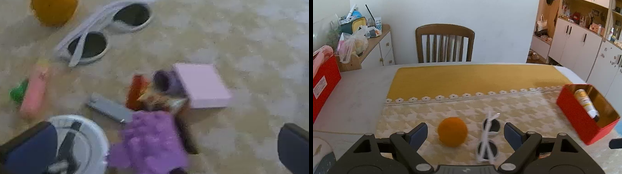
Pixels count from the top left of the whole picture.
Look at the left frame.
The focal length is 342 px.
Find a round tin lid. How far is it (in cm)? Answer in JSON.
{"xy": [74, 160], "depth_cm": 23.0}
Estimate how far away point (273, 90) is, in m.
0.296
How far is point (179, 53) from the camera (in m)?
0.336
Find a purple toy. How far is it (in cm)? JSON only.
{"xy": [152, 146], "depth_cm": 21.6}
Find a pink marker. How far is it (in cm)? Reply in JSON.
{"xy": [35, 89], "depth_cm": 29.4}
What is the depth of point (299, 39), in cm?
34.1
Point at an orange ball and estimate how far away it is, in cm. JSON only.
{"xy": [54, 1], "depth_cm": 35.1}
